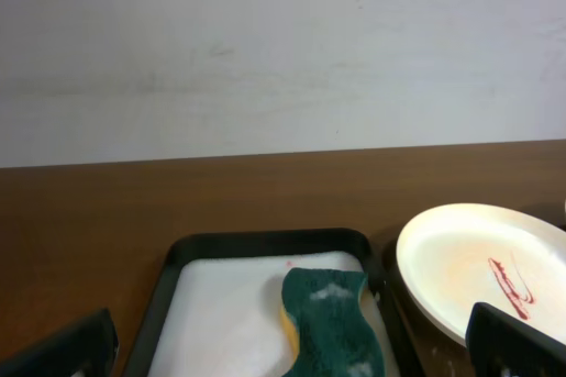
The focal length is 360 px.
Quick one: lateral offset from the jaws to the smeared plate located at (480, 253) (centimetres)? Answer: 18.6 centimetres right
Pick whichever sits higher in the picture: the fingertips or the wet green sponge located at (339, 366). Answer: the fingertips
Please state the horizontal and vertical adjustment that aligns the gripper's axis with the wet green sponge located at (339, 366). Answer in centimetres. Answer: 2.9 centimetres right and 12.5 centimetres down
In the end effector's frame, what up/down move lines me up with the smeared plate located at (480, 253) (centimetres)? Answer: 13.2 centimetres down
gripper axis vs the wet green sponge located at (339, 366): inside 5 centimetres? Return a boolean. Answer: false
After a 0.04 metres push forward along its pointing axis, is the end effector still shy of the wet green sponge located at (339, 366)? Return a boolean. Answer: true
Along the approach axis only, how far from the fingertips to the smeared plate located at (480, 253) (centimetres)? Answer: 22.3 centimetres
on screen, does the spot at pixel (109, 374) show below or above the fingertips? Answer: below
